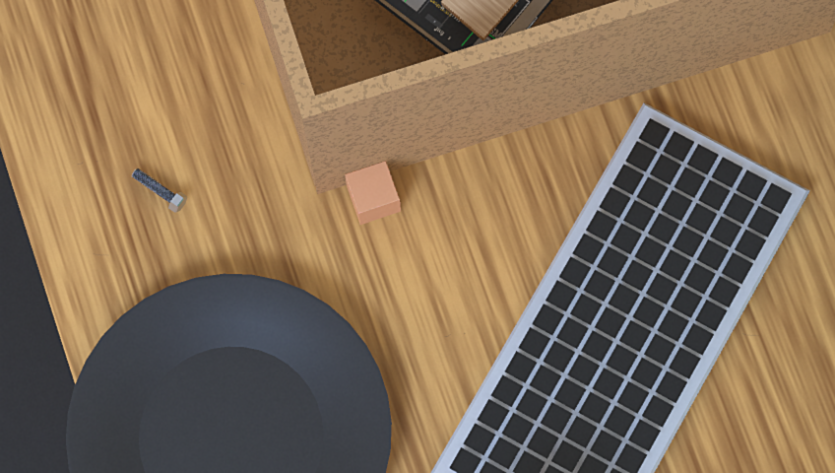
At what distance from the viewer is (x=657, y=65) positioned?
5.734 feet

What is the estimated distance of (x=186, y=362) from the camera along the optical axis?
5.725ft

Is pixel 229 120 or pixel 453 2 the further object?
pixel 229 120

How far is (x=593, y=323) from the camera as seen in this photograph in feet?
5.698

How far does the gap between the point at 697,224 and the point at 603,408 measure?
0.145 meters

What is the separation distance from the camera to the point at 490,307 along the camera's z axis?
175.5cm

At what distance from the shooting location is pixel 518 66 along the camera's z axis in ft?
5.427

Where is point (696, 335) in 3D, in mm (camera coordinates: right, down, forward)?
(189, 67, 1730)

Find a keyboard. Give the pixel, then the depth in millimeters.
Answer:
(629, 309), 1736 millimeters

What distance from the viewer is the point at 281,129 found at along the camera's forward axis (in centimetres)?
179.2

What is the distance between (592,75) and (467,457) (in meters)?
0.270

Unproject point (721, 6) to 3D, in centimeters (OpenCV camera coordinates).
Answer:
(19.9, -15.0, 167.0)

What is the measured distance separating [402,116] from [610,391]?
0.235 meters

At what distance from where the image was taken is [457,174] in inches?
70.12

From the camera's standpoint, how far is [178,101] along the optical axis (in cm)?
179.9

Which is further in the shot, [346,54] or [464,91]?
[346,54]

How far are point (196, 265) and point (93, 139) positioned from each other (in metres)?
0.118
